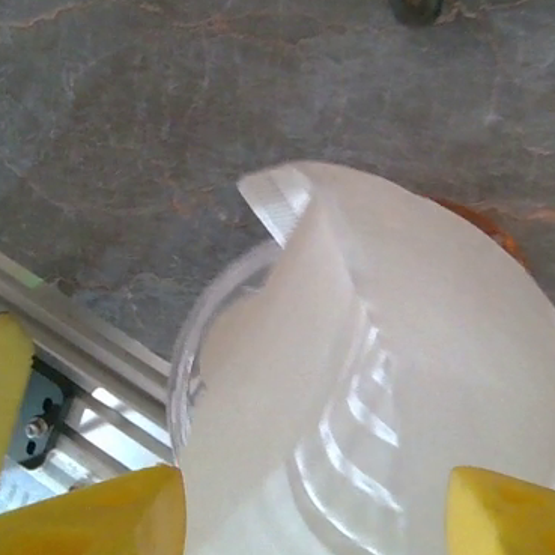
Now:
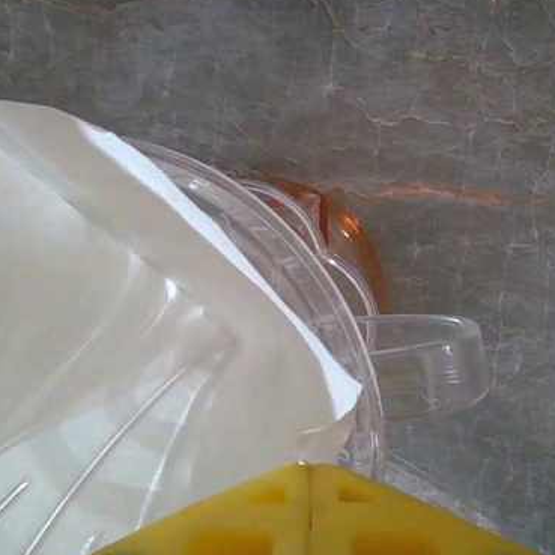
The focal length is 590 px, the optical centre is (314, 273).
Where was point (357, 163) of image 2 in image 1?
[512, 187]
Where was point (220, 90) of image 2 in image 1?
[389, 118]
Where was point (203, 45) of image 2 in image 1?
[376, 77]
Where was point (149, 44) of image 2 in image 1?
[327, 75]
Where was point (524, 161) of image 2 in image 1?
out of view
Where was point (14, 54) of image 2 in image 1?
[208, 82]
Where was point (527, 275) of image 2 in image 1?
out of view
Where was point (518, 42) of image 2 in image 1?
out of view
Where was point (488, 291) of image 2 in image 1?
out of view
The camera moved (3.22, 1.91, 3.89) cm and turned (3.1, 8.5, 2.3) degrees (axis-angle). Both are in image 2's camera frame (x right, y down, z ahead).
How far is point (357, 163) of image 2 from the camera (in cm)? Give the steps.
Same point in image 1: (512, 187)
Lens distortion: small
Corrected for the turn = (512, 187) rotated by (-3.1, -8.5, -2.3) degrees = (415, 216)
Parallax in x = 415 − 357 = 58 px
Pixels from centre = 415 − 314 = 101 px
Depth = (focal length × move right − pixels from centre × move ahead) ÷ parallax = (590 × 3.22 − 101 × 3.89) ÷ 58 = (1899.8 − 392.89) ÷ 58 = 1506.91 ÷ 58 = 26.0 cm
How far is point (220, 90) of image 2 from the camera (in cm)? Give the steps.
Same point in image 1: (389, 118)
Lens distortion: small
Corrected for the turn = (389, 118) rotated by (-3.1, -8.5, -2.3) degrees = (295, 152)
Parallax in x = 295 − 220 = 75 px
Pixels from centre = 295 − 314 = -19 px
Depth = (focal length × move right − pixels from centre × move ahead) ÷ parallax = (590 × 3.22 − (-19) × 3.89) ÷ 75 = (1899.8 − (-73.91)) ÷ 75 = 1973.71 ÷ 75 = 26.3 cm
